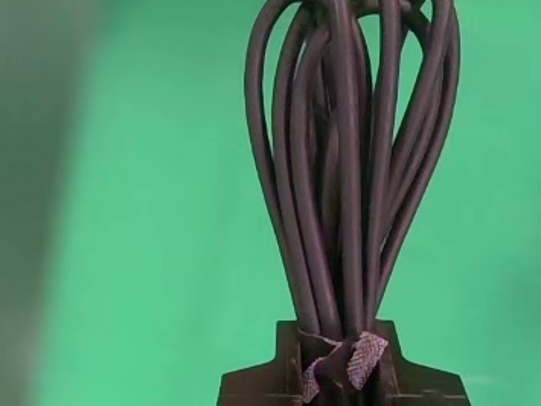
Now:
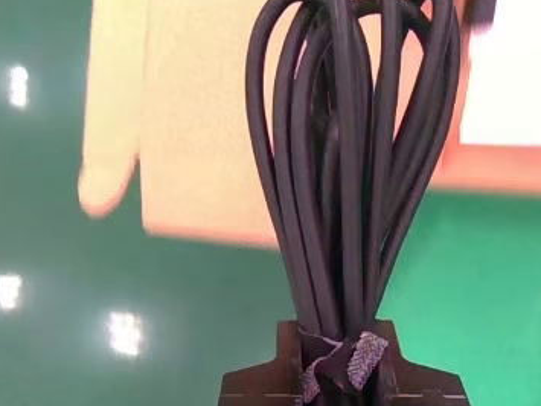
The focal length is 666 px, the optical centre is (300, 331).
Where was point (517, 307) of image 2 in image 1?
[233, 36]
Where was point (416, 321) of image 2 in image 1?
[140, 59]
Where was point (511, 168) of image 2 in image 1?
out of view
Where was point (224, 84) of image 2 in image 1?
out of view
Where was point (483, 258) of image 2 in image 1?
out of view
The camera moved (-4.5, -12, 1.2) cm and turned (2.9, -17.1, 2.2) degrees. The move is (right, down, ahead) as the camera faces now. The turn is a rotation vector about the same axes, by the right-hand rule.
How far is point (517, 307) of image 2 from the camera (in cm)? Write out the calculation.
In image 1: (233, 36)
Lens distortion: small
Corrected for the turn = (233, 36) rotated by (-2.9, 17.1, -2.2) degrees = (422, 71)
Shift in y = 71 - 307 = -236 px
Pixels from centre = 71 - 331 = -260 px
Depth = (focal length * move down - pixels from centre * move ahead) / shift = (666 * (-12) - (-260) * 1.2) / (-236) = (-7992 - (-312)) / (-236) = -7680 / (-236) = 32.5 cm
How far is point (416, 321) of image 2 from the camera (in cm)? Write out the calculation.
In image 1: (140, 59)
Lens distortion: small
Corrected for the turn = (140, 59) rotated by (-2.9, 17.1, -2.2) degrees = (334, 107)
Shift in y = 107 - 321 = -214 px
Pixels from centre = 107 - 331 = -224 px
Depth = (focal length * move down - pixels from centre * move ahead) / shift = (666 * (-12) - (-224) * 1.2) / (-214) = (-7992 - (-268.8)) / (-214) = -7723.2 / (-214) = 36.1 cm
